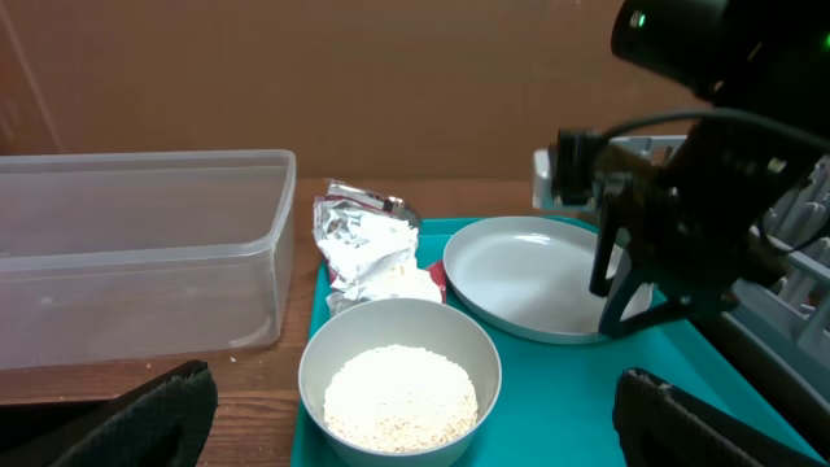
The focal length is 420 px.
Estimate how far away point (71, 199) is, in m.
0.397
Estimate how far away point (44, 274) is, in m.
0.246
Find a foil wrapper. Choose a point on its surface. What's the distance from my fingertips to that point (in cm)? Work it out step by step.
Where the fingertips would meet: at (413, 384), depth ≈ 9.5 cm
Foil wrapper: at (367, 222), depth ≈ 38.9 cm
Ahead = object depth − fingertip depth = 38.9 − 9.5 = 29.4 cm
Right of the fingertips ≈ -4.5 cm
Down from the fingertips ≈ -4.5 cm
Total distance = √(ahead² + right² + down²) = √(29.4² + (-4.5)² + (-4.5)²) = 30.1 cm
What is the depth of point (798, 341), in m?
0.276
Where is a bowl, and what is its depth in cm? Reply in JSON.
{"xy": [405, 322], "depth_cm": 30.3}
